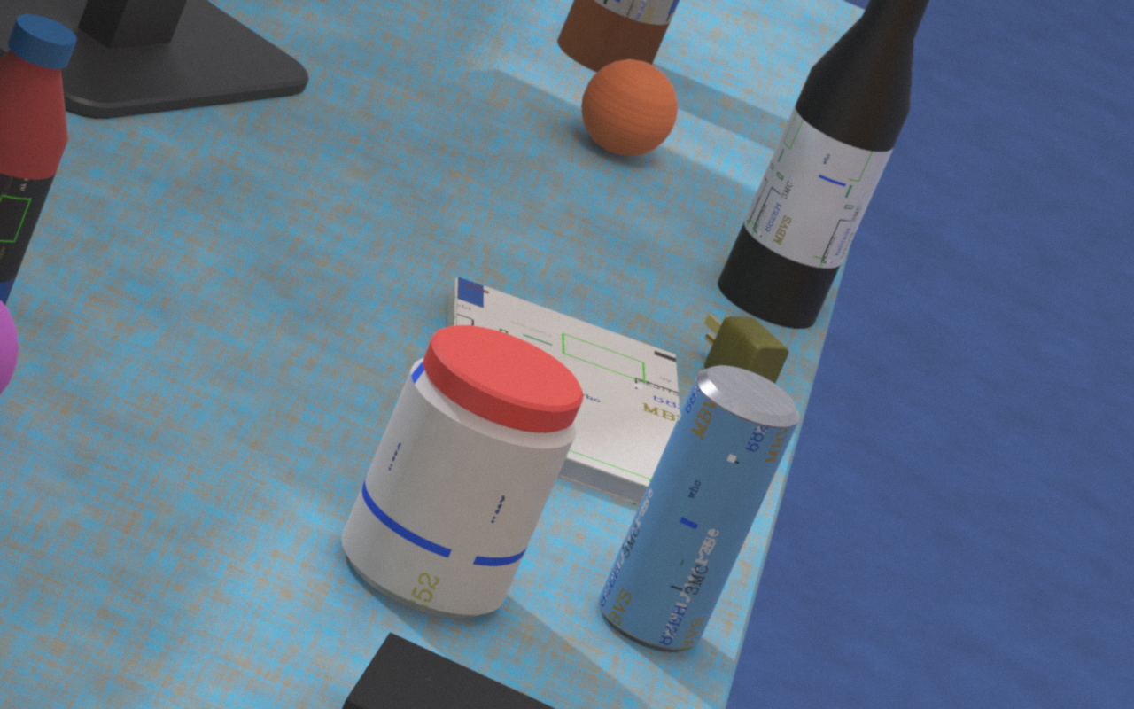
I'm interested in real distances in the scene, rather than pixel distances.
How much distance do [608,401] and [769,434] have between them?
276mm

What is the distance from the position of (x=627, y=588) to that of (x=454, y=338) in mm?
157

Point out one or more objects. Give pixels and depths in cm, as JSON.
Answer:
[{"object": "ball", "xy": [629, 107], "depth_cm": 311.3}, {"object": "can", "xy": [698, 509], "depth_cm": 252.3}]

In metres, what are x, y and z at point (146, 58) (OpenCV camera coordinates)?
(-0.234, -0.164, 2.965)

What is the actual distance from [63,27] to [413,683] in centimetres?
38.9

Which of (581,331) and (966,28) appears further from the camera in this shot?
(966,28)

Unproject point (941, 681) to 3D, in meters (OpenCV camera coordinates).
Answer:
(0.334, 0.292, 4.754)

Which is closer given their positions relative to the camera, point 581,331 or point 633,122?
point 581,331

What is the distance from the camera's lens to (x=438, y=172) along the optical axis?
3.011 metres

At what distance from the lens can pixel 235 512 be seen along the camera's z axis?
8.246 feet

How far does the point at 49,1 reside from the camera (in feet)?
9.799

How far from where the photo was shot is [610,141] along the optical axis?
123.04 inches

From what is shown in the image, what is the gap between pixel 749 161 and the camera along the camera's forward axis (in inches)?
127.03

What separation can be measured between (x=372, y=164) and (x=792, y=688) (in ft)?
5.622

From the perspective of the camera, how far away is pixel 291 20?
3.139 m

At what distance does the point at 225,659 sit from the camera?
2.375 metres

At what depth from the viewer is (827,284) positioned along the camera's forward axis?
3005 millimetres
